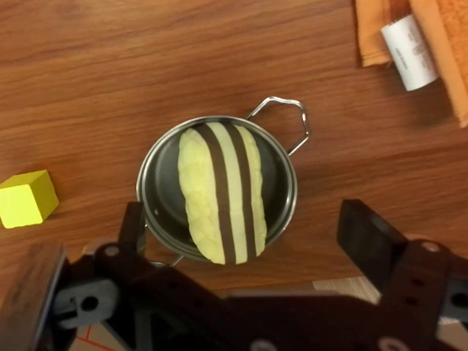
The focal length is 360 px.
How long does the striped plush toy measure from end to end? 8 cm
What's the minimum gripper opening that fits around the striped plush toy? 4 cm
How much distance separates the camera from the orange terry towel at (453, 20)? 19 cm
